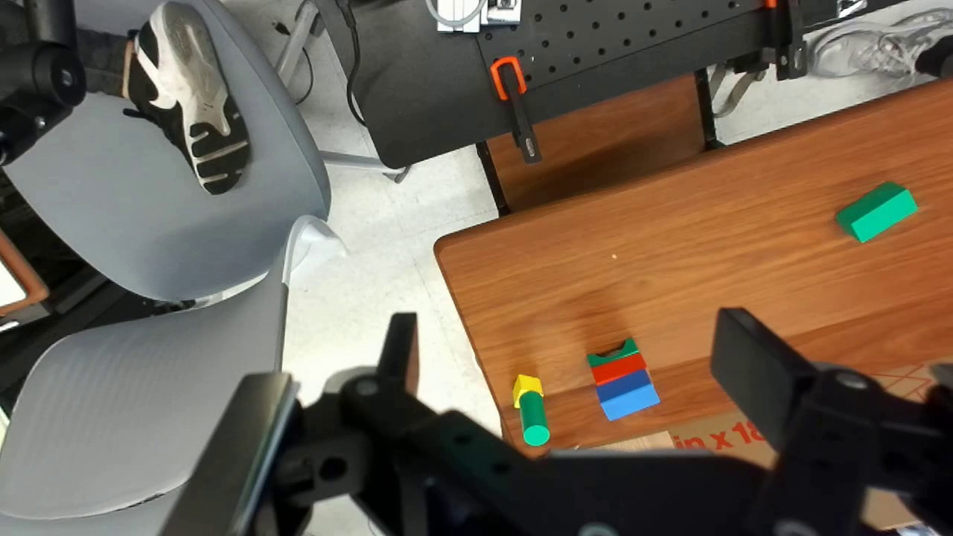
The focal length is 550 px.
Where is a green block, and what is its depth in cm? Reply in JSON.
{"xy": [888, 203], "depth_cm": 58.3}
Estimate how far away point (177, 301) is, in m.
1.02
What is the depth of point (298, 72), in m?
1.31
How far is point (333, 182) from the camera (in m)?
1.43
